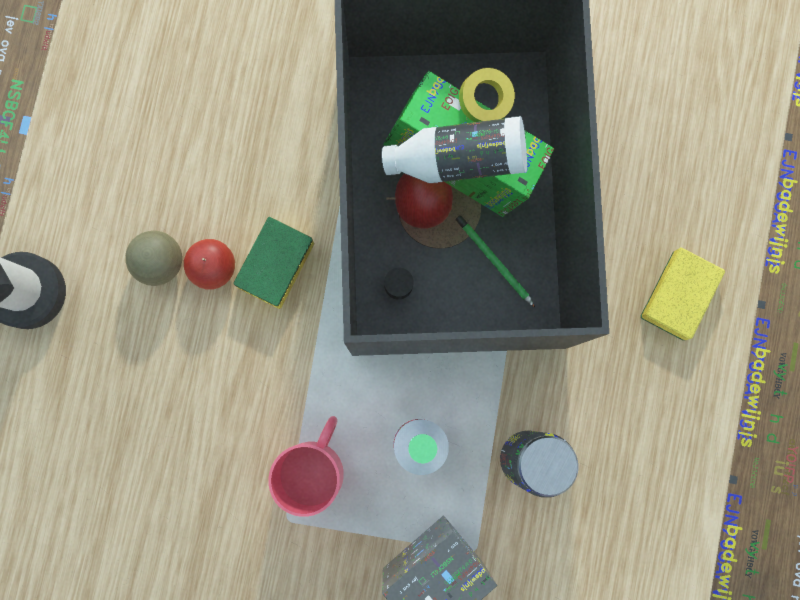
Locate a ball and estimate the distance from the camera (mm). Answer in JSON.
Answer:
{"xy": [153, 258], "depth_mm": 1077}

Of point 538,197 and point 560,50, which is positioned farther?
point 538,197

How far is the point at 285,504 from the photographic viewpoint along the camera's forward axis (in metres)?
1.040

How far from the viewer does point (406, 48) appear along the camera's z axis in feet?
3.774

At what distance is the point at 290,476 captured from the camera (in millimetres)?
1110

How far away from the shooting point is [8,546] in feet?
3.609

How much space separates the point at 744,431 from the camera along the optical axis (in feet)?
6.439

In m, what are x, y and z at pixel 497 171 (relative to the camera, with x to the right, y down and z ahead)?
(0.099, -0.130, 0.949)

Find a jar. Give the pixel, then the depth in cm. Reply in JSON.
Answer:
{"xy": [539, 463], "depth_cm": 97.3}

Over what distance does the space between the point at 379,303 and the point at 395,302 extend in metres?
0.019

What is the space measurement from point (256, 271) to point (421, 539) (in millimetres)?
365

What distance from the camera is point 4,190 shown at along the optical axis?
78.80 inches

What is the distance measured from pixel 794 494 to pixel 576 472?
1.187 metres

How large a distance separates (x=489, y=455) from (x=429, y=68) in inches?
19.01

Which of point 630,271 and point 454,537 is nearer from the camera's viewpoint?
point 454,537

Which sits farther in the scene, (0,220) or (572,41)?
(0,220)

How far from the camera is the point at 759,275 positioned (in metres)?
1.150

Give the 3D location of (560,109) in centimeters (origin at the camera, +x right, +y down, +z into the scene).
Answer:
(18.7, -22.2, 109.2)

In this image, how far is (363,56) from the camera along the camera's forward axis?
3.843 feet
